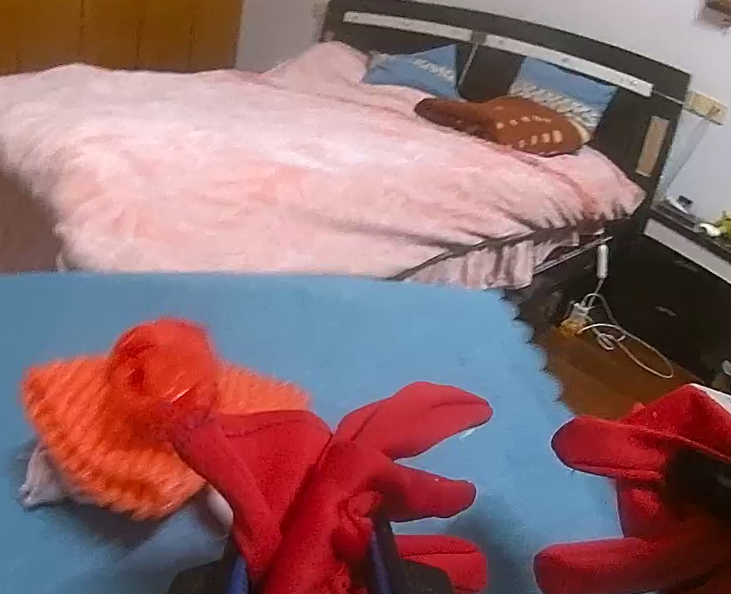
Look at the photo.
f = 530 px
Please tell me the depth of the spot at pixel (74, 203) as seen from the camera. Report lengths in m. Tell me briefly.
Answer:
The depth is 0.54 m.
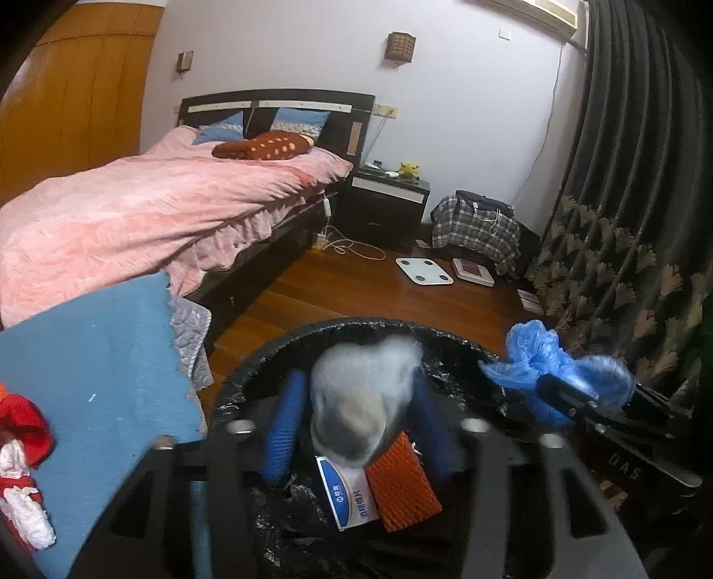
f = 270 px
Please tell me the depth of the spot at pixel (377, 528) as seen from the camera. Report lengths in m. Tell me briefly.
Answer:
The depth is 0.24 m.
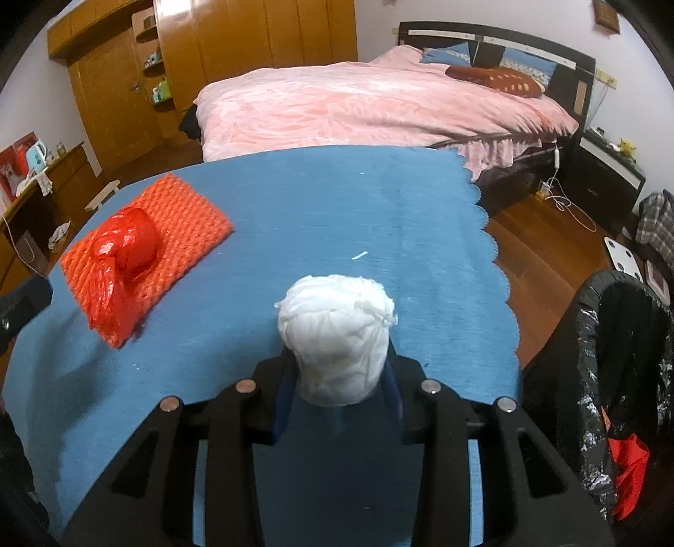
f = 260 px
Please tell me the depth of the spot at pixel (306, 239) as seen from the camera. Report lengths in m. Tell me briefly.
Answer:
The depth is 0.19 m.
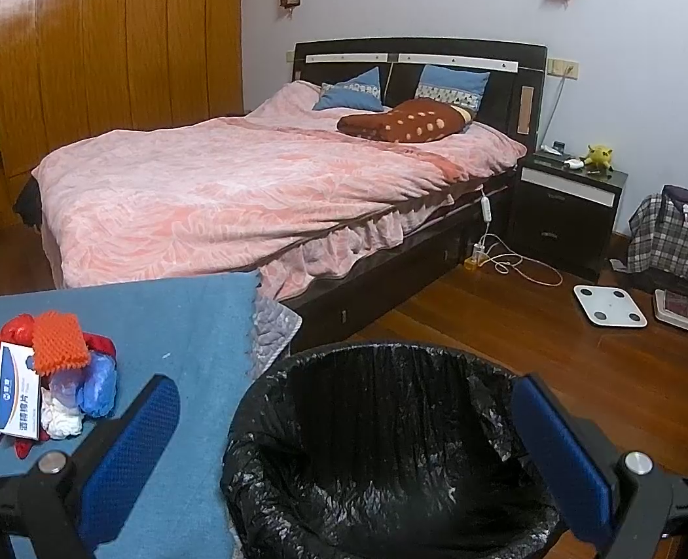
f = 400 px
Please tell me the depth of the spot at pixel (556, 470) as seen from the camera. Report lengths in m. Tell me briefly.
Answer:
The depth is 0.09 m.
